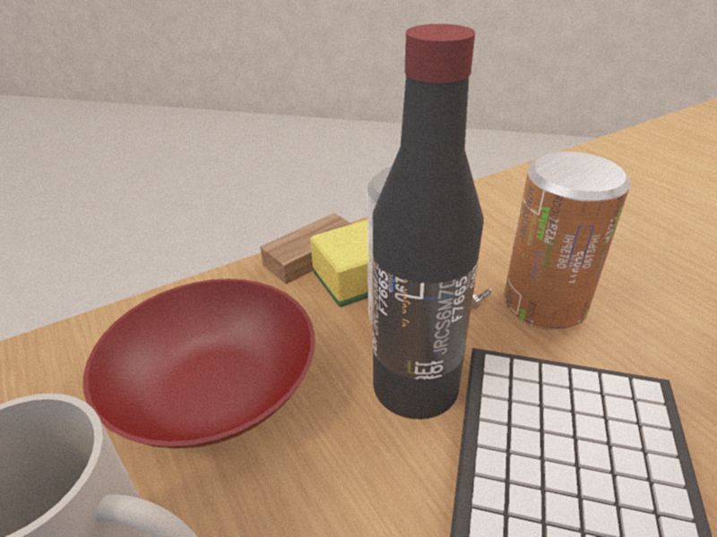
Prompt: Could you estimate how far the can @ (563, 237) is from the camera (cm)? Round it. Reply in plain English.
Response: The range from the camera to the can @ (563, 237) is 35cm.

Prompt: Which lies at the greater depth: the bottle @ (427, 232) or the bowl @ (199, 363)? Reply in plain English.
Response: When the bottle @ (427, 232) and the bowl @ (199, 363) are compared by camera distance, the farther is the bowl.

Prompt: what is distance of the point at (712, 84) to the camera
(in cm) Round it. Reply in plain English.
Response: The estimated depth of the point at (712, 84) from the camera is 233cm.

